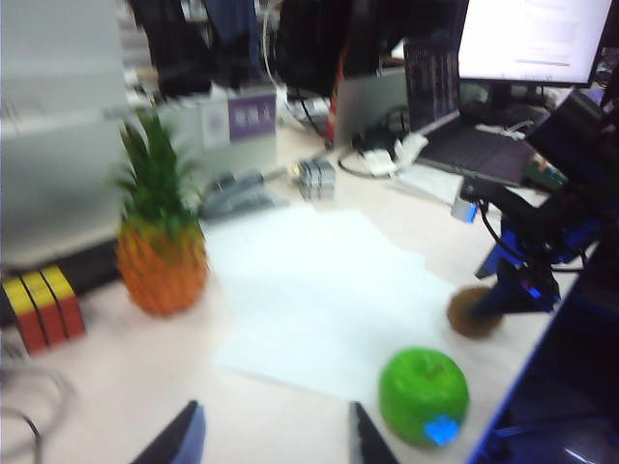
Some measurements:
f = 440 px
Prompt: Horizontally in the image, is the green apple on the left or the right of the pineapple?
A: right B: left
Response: A

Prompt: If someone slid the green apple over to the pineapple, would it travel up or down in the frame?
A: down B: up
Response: B

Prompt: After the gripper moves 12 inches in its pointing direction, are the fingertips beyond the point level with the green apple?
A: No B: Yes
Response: B

